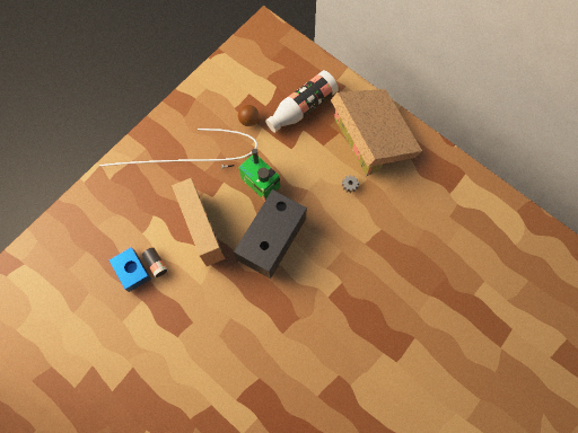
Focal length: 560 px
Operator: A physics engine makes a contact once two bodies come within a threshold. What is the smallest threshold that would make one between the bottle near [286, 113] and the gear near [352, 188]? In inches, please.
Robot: 6
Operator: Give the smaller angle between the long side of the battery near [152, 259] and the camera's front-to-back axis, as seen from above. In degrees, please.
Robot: 31
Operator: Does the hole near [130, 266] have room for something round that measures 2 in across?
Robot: No
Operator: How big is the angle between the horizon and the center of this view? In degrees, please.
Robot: 72
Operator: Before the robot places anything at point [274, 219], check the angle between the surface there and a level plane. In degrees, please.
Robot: 0
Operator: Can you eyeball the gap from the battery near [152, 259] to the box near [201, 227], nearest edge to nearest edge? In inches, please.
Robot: 3
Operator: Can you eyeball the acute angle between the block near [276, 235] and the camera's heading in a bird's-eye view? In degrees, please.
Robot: 32
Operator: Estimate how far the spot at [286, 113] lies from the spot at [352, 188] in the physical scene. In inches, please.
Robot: 8
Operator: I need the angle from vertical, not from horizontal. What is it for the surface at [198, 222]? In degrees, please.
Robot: 90
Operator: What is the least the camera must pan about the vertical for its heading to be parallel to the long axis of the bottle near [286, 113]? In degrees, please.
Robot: 52
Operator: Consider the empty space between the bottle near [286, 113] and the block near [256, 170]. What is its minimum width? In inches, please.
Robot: 3
